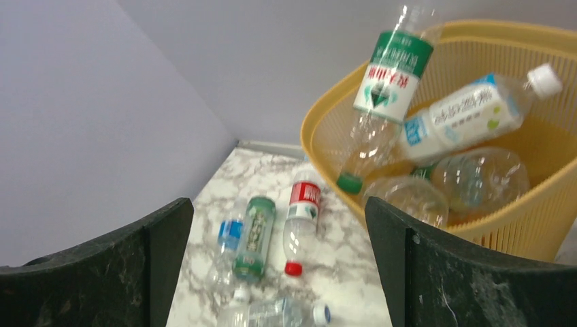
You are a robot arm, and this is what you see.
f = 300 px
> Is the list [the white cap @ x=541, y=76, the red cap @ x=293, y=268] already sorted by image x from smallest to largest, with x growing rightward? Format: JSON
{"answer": "no"}
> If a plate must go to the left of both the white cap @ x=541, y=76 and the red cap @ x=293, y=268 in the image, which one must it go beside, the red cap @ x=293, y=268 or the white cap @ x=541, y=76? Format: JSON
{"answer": "the red cap"}
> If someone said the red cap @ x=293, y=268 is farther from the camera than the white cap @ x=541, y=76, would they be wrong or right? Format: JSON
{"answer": "right"}
